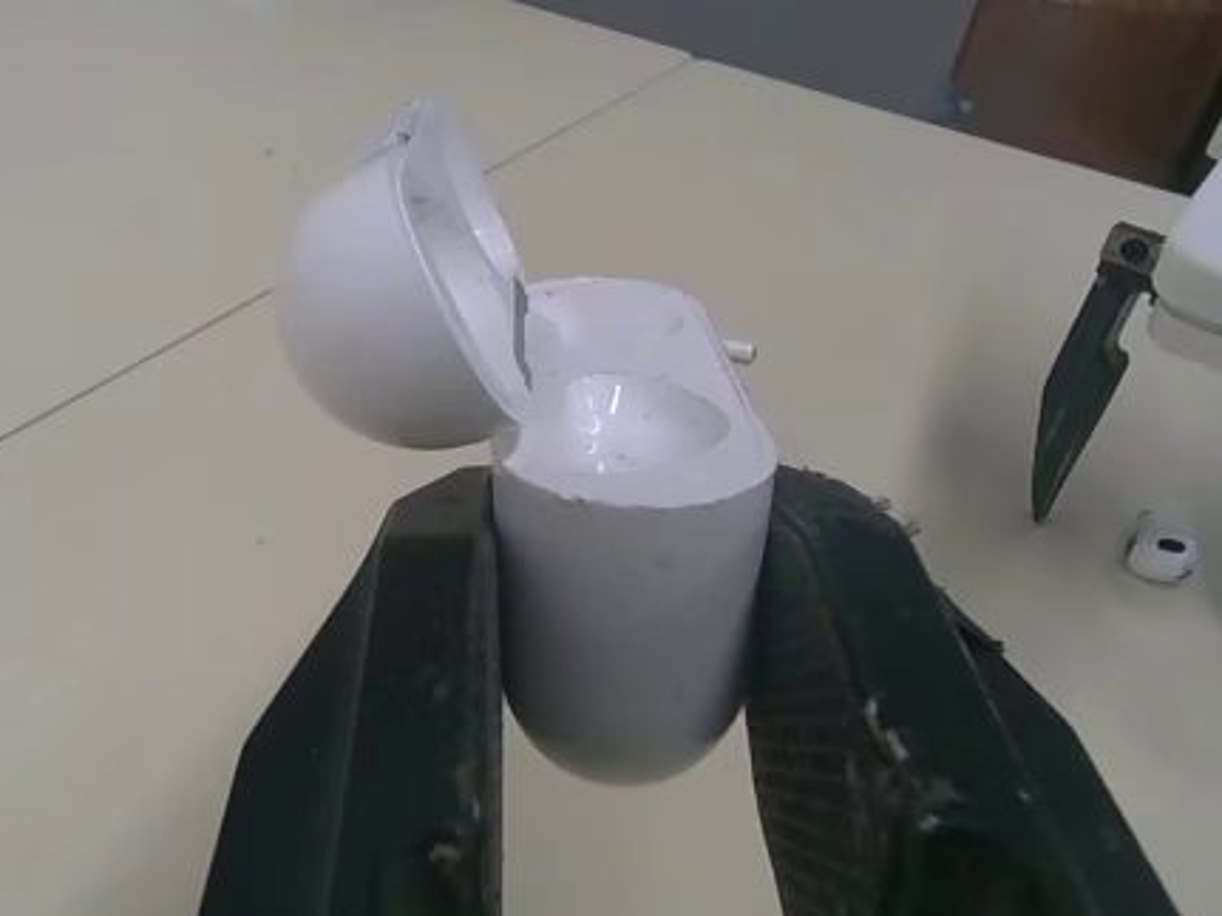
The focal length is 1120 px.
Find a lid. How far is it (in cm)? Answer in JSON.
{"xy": [401, 287], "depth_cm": 7.4}
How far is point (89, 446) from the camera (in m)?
0.276
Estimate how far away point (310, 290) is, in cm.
7.6
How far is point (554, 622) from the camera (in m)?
0.079
